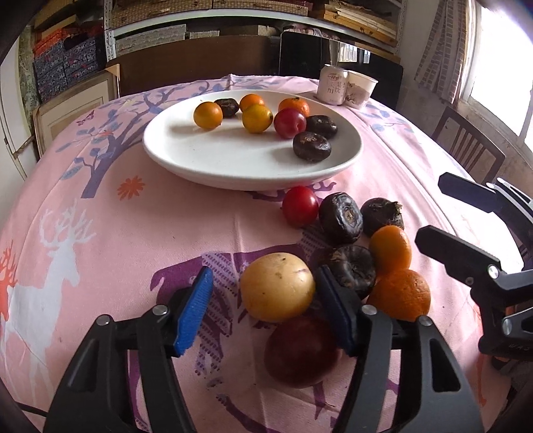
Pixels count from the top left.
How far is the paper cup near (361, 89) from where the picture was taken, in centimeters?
Roughly 34.8 cm.
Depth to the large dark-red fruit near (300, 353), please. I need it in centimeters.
I'd say 7.6 cm.
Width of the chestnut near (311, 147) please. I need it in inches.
The chestnut near (311, 147): about 1.6 in.
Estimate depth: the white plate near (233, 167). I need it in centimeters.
Roughly 19.3 cm from the viewpoint.
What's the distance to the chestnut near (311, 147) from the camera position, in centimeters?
It's about 19.4 cm away.
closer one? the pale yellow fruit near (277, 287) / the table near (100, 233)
The pale yellow fruit is the nearer one.
